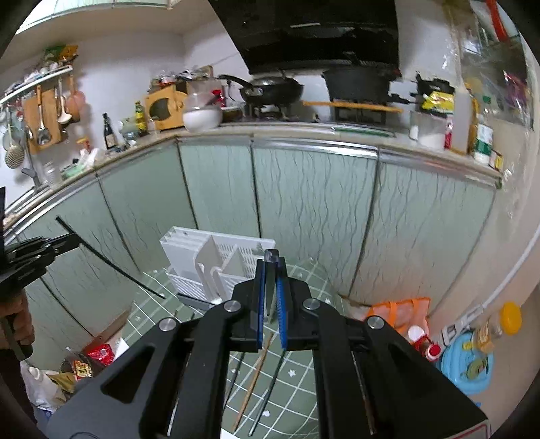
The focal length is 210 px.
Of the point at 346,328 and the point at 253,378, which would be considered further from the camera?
the point at 253,378

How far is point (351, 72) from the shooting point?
608mm

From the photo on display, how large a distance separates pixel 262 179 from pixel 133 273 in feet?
2.540

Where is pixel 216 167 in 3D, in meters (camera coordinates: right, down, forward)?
(-0.228, -0.213, 0.878)

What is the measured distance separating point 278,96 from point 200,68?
0.944m

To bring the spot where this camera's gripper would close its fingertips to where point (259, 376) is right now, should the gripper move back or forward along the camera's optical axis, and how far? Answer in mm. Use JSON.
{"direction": "forward", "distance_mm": 185}

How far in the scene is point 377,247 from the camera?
2.139 feet

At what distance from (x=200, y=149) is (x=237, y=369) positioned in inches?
33.55

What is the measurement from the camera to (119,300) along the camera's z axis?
2.543ft

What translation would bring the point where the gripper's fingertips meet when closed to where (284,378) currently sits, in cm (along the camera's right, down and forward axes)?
(3.1, 27.5, 17.7)

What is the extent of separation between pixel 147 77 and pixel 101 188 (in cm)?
101.6

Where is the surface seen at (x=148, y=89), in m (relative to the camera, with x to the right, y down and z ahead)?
(-0.872, -0.922, 1.118)

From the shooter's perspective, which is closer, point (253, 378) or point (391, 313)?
point (253, 378)

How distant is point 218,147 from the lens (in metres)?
0.820

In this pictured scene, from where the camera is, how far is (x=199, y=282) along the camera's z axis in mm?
416

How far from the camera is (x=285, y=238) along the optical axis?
0.882 m

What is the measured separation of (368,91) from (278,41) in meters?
0.593

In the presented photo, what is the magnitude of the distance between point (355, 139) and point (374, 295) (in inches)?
25.14

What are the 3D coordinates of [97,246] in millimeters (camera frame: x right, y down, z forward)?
(-728, 132, 654)

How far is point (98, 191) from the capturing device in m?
0.630

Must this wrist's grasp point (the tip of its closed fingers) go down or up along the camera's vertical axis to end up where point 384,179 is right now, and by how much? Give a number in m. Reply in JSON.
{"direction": "up", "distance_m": 0.145}

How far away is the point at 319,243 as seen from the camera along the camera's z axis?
799 mm

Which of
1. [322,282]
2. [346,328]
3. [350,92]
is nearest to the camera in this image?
[346,328]

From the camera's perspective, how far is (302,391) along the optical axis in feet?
0.912

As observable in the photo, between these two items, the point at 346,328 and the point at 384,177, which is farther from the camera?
the point at 384,177

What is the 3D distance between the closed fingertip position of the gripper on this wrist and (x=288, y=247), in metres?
0.780

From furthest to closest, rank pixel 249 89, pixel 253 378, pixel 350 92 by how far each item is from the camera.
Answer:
pixel 249 89 > pixel 350 92 > pixel 253 378
